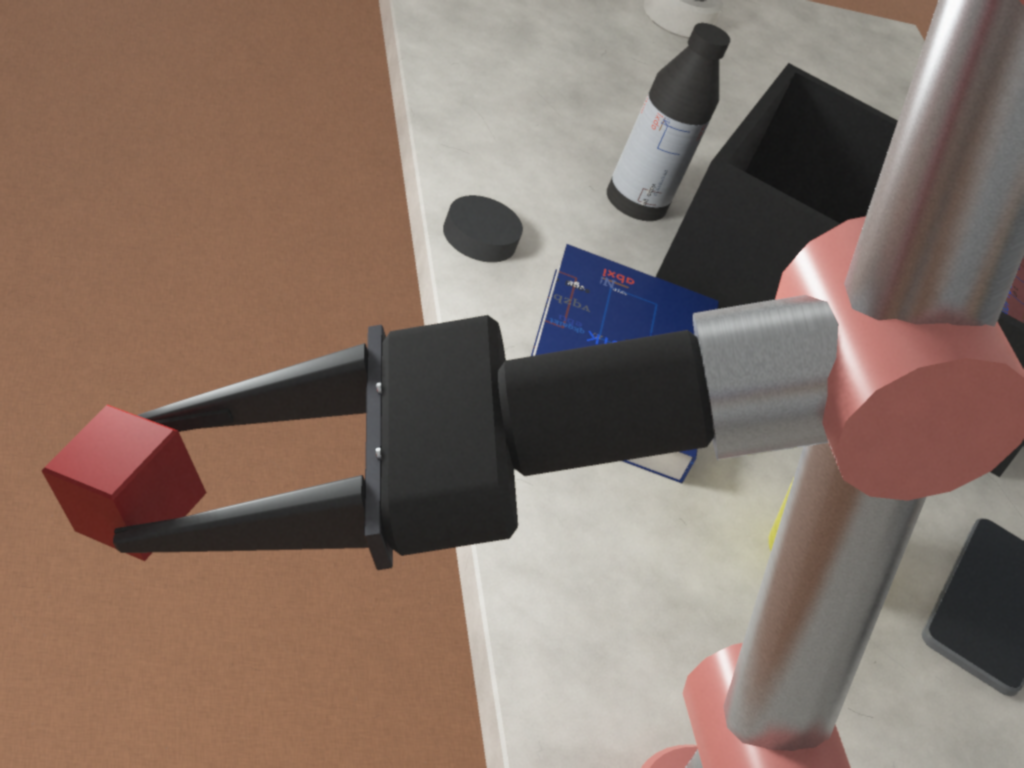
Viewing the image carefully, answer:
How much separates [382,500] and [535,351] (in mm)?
575

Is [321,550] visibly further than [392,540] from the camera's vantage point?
Yes

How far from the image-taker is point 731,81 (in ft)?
4.968

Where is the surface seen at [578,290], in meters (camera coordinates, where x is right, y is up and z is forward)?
(0.048, 0.068, 1.158)

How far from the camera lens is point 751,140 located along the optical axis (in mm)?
1261

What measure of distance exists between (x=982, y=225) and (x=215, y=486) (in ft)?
4.501

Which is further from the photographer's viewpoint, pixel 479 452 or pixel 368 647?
pixel 368 647

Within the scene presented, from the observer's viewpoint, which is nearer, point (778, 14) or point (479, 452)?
point (479, 452)

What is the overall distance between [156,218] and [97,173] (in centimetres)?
10.9

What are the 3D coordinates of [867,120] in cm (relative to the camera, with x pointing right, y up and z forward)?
(29.0, 21.5, 129.9)

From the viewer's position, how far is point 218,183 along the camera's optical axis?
2.177 meters

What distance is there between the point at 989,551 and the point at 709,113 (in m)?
0.393

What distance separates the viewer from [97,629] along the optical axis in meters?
1.601

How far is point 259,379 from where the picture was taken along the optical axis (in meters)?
0.609

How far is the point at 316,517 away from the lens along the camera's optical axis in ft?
1.822

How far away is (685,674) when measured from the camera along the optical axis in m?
0.960

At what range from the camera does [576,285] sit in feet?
3.810
